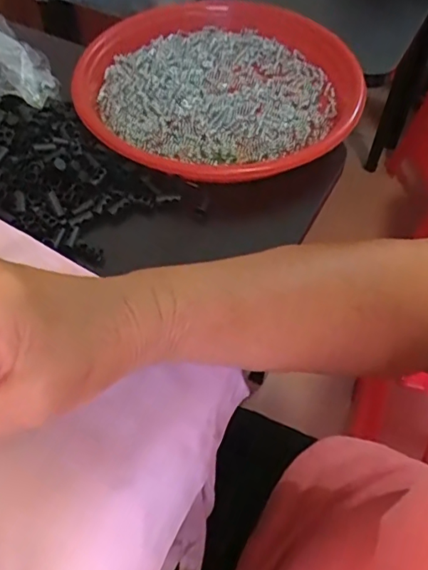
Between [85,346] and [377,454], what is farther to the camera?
[377,454]

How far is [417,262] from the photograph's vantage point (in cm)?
31.5

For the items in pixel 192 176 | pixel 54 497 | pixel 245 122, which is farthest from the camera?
pixel 245 122

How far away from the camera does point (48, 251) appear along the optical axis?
13.02 inches

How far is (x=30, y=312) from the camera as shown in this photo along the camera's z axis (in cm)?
19.1

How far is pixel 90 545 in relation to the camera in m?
0.25

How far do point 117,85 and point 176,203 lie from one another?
0.490 feet

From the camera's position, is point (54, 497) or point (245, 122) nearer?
point (54, 497)

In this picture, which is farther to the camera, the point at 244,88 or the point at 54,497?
the point at 244,88

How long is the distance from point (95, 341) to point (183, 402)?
9.1 cm

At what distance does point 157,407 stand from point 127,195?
0.550 ft

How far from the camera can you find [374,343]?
11.68 inches

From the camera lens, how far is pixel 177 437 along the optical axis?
0.28 meters

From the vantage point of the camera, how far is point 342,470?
0.43m

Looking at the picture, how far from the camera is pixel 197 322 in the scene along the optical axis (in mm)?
246

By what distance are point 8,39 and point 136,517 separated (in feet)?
1.20

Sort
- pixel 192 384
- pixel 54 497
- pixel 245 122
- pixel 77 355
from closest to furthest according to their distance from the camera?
pixel 77 355, pixel 54 497, pixel 192 384, pixel 245 122

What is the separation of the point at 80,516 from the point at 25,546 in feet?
0.09

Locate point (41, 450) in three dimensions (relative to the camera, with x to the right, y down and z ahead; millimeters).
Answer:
(-86, 83, 264)

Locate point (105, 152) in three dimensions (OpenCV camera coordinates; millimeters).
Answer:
(-81, -100, 388)

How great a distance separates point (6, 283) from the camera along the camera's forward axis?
7.30 inches

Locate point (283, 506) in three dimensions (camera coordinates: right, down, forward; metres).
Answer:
(0.054, 0.173, 0.412)
